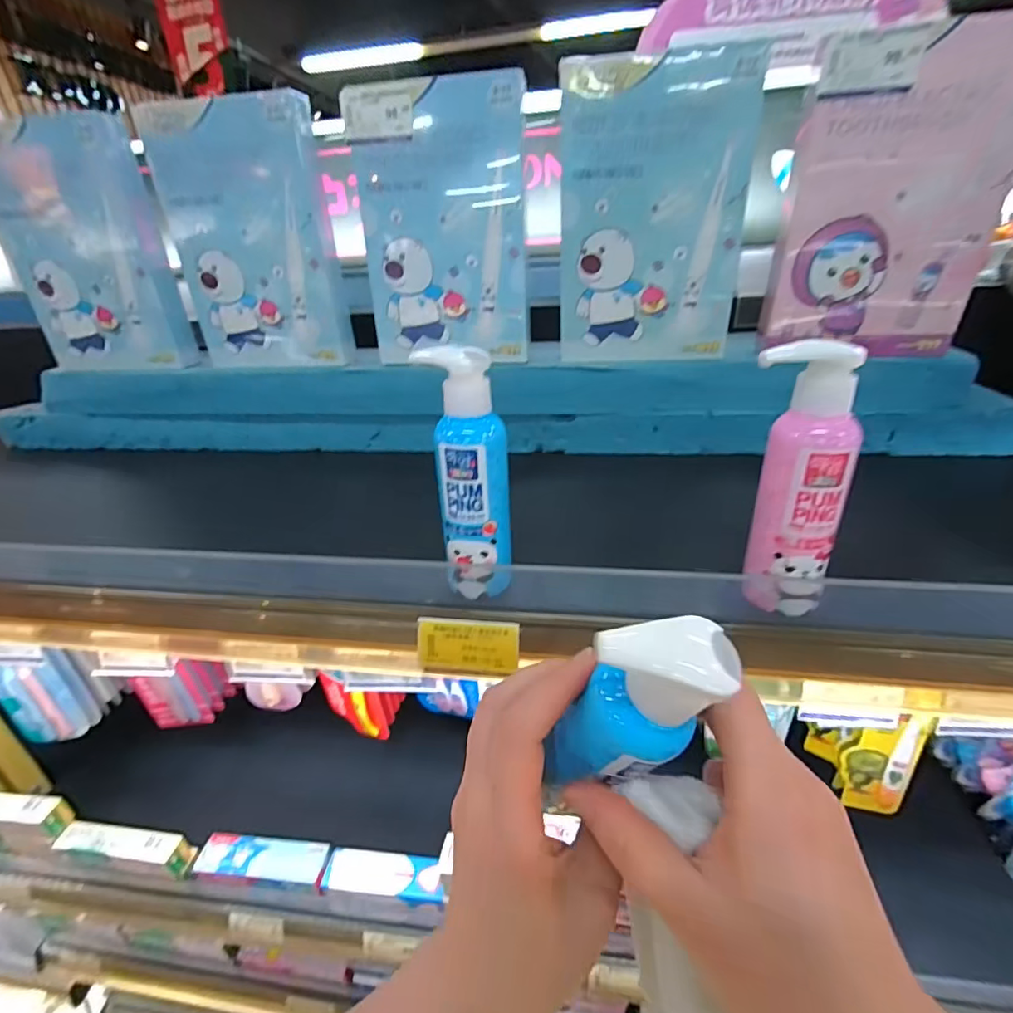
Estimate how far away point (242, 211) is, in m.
0.489
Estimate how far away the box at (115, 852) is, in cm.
57.7
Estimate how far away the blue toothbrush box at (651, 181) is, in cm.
43.7
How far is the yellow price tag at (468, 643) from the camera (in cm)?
33.0
